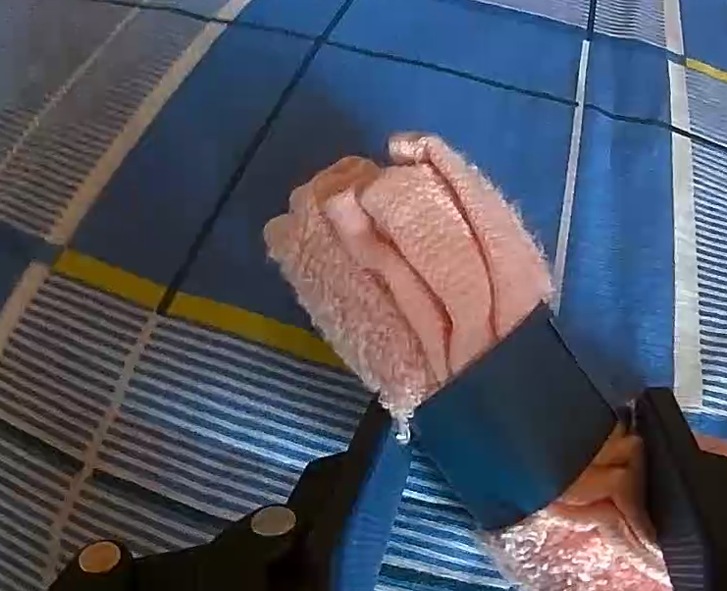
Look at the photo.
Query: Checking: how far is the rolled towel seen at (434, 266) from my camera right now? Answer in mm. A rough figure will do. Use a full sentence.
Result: Along the camera's viewing axis, the rolled towel seen at (434, 266) is 109 mm out.
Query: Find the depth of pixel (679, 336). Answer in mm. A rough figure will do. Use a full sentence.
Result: Measured from the camera, pixel (679, 336) is 146 mm away.
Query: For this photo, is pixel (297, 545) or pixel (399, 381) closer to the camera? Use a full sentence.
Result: Looking at pixel (297, 545) and pixel (399, 381), the camera sits closer to pixel (297, 545).
